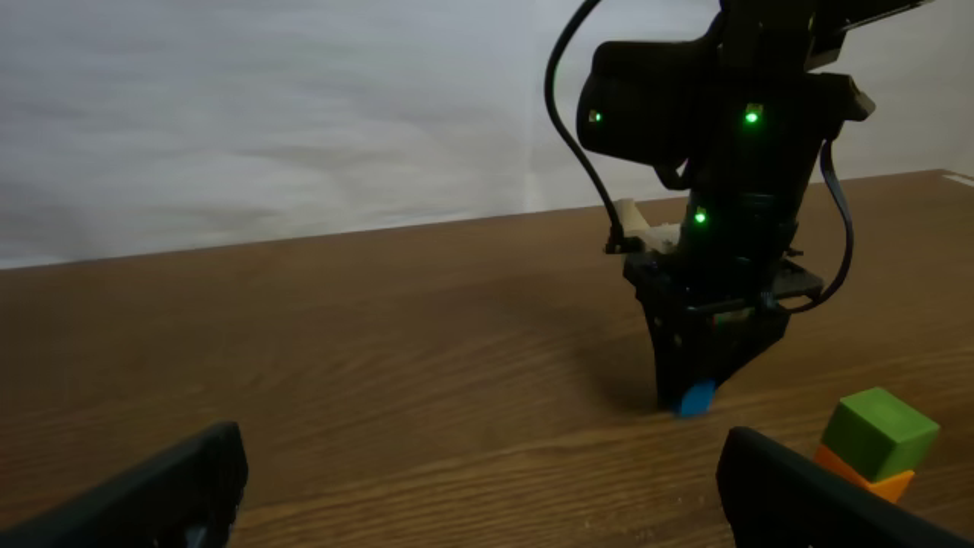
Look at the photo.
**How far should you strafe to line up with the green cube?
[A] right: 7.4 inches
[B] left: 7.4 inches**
[A] right: 7.4 inches

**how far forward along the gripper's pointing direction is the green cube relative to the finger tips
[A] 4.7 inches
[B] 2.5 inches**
[A] 4.7 inches

